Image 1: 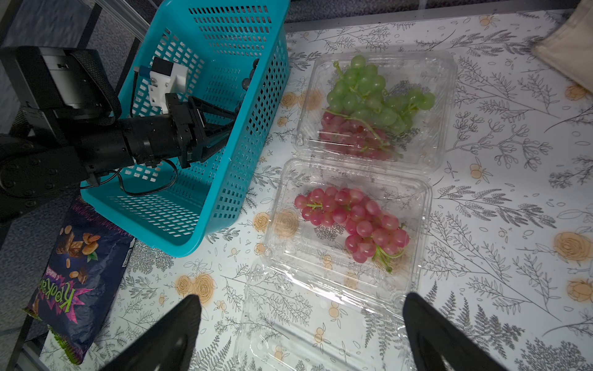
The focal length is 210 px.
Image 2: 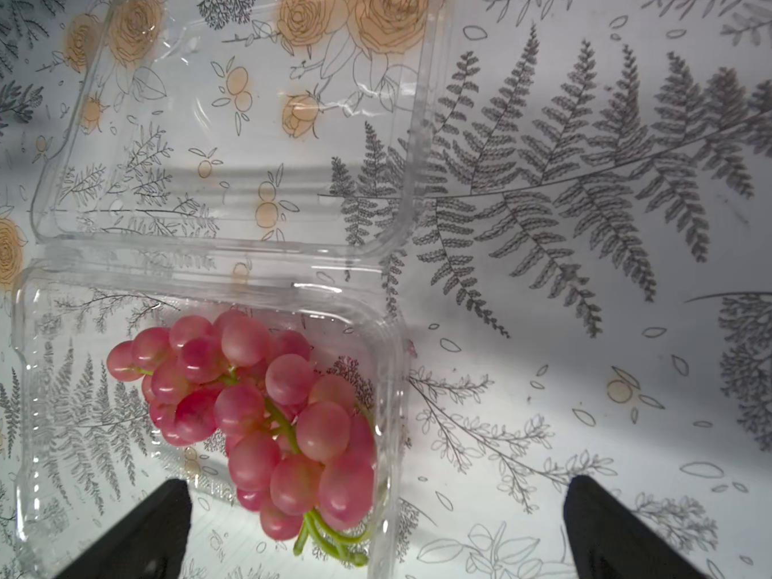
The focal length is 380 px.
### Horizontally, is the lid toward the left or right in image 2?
left

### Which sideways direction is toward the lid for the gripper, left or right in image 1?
right

